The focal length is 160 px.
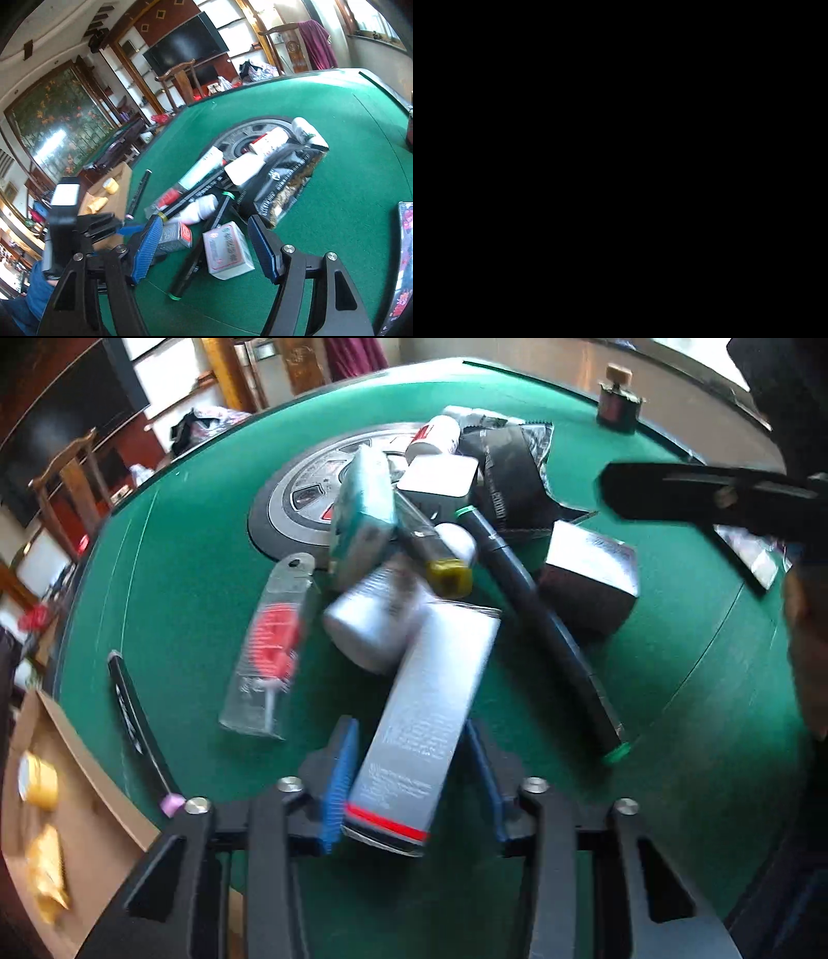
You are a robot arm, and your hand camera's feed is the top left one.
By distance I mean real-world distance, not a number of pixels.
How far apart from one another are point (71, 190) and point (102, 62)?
3831 mm

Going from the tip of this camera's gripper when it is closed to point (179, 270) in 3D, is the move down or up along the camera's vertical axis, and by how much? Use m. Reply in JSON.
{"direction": "down", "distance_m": 0.075}

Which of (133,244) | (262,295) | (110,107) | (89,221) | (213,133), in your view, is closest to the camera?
(133,244)

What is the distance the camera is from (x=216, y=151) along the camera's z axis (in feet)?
0.756

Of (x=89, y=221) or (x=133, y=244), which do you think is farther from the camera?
(x=89, y=221)

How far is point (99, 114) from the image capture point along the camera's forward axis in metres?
2.665

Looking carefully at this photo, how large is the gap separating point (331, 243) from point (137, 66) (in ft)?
10.782

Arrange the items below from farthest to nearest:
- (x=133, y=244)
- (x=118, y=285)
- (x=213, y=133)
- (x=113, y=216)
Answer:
(x=213, y=133) > (x=113, y=216) > (x=133, y=244) > (x=118, y=285)

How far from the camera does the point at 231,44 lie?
1.573 metres

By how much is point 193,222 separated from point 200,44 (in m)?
2.297

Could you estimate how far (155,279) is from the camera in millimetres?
176

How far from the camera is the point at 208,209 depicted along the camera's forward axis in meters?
0.196

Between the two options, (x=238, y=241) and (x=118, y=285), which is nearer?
(x=118, y=285)

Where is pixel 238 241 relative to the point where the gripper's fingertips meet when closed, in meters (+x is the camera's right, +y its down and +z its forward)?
(0.029, 0.023, 0.002)

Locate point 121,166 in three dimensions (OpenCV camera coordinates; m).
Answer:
(-0.268, -0.027, 0.455)

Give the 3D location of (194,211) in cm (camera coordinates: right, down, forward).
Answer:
(-1.4, 4.6, 20.0)

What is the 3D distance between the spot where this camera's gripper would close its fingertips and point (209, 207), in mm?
67

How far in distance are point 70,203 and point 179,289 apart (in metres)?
0.143

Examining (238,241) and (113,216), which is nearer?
(238,241)

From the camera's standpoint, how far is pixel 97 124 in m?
2.635

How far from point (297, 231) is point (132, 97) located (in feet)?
11.061

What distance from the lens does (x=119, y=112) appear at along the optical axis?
3004mm

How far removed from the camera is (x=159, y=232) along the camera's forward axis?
0.340 feet

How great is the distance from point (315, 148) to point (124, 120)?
369.7 centimetres

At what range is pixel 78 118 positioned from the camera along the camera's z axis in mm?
2268

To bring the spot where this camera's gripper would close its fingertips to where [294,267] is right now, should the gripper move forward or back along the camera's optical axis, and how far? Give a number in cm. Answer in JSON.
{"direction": "back", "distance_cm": 7.2}

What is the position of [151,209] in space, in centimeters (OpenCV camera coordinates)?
(-9.5, 6.1, 26.9)
